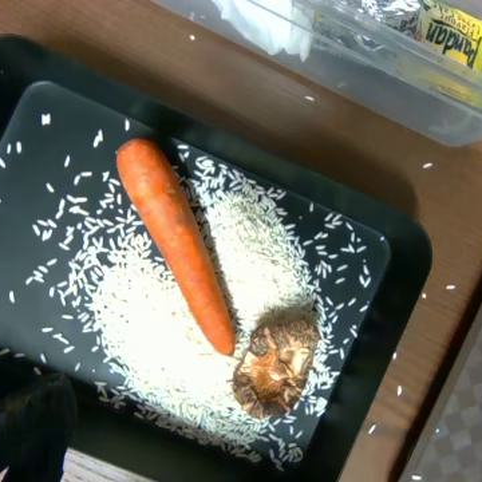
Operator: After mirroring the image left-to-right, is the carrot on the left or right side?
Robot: right
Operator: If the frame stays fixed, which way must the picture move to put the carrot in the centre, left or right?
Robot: right
